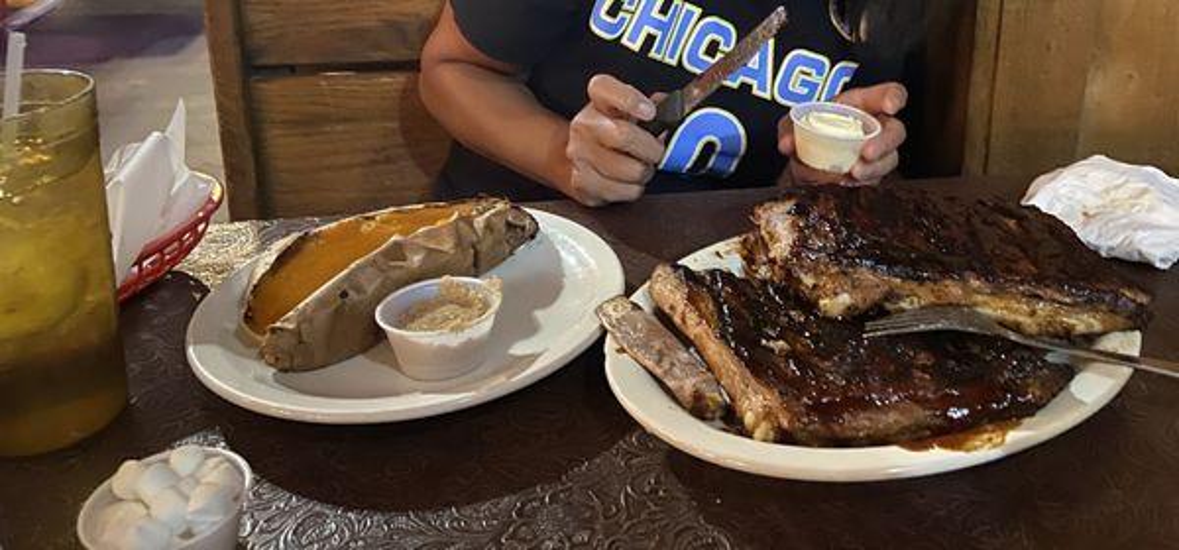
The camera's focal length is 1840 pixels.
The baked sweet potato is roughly 8 cm across.
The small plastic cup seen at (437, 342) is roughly 6 cm across.
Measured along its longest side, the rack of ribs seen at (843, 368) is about 22 cm.
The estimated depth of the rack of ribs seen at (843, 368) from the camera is 100 cm.
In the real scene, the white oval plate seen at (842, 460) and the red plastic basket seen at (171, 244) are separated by 48 cm, point to point.
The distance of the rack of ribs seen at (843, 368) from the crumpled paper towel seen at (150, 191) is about 45 cm.
